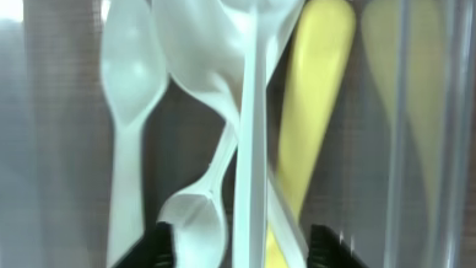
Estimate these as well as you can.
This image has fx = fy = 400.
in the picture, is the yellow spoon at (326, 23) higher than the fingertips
Yes.
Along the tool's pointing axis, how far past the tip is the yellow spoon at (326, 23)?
The gripper's remaining advance to be level with the yellow spoon at (326, 23) is 74 mm.
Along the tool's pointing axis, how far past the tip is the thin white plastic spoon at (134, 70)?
The gripper's remaining advance to be level with the thin white plastic spoon at (134, 70) is 90 mm.
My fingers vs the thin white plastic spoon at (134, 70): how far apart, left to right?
Centering the tool tip on the thin white plastic spoon at (134, 70) calls for a sideways translation of 47 mm to the left.
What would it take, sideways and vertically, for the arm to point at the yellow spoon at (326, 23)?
Centering the claw on the yellow spoon at (326, 23) means moving it 32 mm to the right and 34 mm up.
